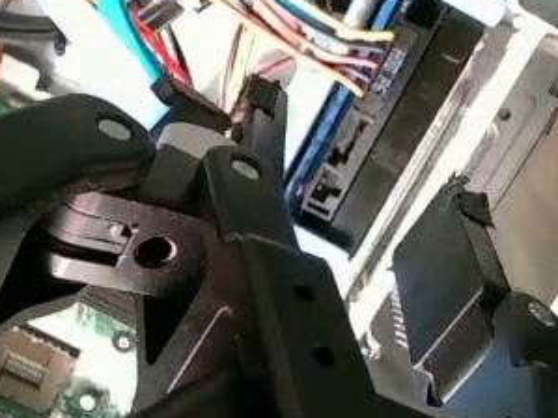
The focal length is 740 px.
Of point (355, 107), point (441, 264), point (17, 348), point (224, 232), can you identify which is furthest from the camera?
point (17, 348)

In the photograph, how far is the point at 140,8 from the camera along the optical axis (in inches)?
11.04

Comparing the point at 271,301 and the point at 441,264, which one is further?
the point at 441,264

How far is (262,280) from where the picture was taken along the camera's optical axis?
8.8 centimetres

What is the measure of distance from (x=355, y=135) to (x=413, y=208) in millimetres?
26

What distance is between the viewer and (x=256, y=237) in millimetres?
101

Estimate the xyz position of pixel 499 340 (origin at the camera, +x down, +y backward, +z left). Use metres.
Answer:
(0.021, -0.114, -0.035)

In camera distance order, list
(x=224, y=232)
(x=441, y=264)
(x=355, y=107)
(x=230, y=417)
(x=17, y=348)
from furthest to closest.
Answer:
(x=17, y=348) > (x=355, y=107) > (x=441, y=264) > (x=224, y=232) > (x=230, y=417)

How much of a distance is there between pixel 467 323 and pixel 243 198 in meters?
0.046

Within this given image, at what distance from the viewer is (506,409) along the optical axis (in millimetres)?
99

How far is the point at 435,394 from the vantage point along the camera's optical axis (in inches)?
4.85

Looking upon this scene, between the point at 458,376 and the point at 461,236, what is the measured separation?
3.0 centimetres

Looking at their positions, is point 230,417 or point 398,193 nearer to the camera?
point 230,417

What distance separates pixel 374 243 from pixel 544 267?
3.32 inches

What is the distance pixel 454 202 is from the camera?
0.493 feet

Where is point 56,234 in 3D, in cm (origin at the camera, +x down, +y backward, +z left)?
(0.3, -10.2, 3.0)

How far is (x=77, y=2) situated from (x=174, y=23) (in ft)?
0.173

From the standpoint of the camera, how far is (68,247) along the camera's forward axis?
104 millimetres

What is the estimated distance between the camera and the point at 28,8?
1.052 feet

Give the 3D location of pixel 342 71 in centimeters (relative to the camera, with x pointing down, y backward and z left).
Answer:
(-3.3, -18.0, -1.6)

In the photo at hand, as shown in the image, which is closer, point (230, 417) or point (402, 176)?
point (230, 417)

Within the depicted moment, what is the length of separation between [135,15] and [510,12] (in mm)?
150

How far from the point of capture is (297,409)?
7.2cm
